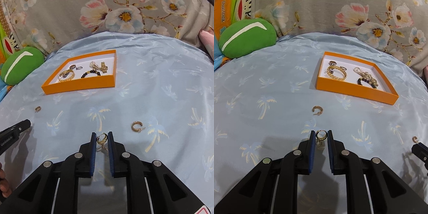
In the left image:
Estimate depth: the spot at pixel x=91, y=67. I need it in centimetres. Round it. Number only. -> 33
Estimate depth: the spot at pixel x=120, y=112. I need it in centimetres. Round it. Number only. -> 17
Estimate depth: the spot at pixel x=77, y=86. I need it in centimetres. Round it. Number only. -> 24
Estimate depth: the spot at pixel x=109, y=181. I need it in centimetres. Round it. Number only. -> 10
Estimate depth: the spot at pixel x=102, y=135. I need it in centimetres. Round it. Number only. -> 13
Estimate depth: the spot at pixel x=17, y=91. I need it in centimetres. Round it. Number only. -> 37
